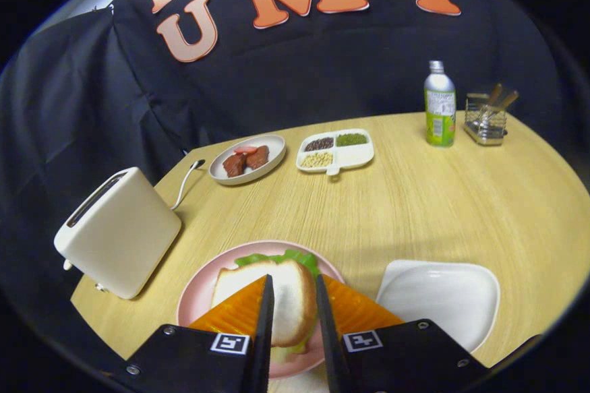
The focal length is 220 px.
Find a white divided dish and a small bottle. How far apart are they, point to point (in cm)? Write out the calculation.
White divided dish: at (354, 155), depth: about 41.2 cm
Small bottle: at (437, 83), depth: about 28.7 cm
Offset across the image: about 19.8 cm
Depth offset = 41.2 - 28.7 = 12.5 cm
Distance = sqrt(offset across the image^2 + depth offset^2) = sqrt(19.8^2 + 12.5^2) = 23.4 cm
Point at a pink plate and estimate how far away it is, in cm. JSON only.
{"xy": [195, 302], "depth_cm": 23.0}
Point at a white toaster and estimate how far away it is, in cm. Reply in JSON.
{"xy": [116, 234], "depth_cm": 24.9}
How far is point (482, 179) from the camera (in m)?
0.26
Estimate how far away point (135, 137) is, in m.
0.83
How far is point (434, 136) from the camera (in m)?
0.36
